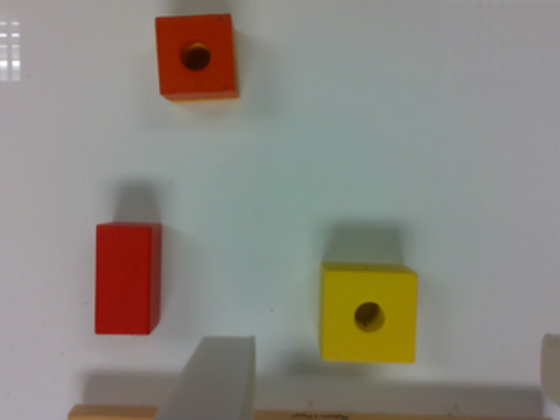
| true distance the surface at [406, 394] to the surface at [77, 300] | 19 centimeters |
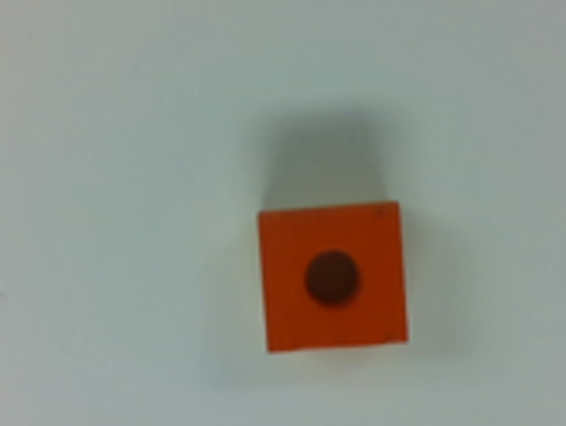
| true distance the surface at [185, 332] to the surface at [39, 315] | 5 centimeters |
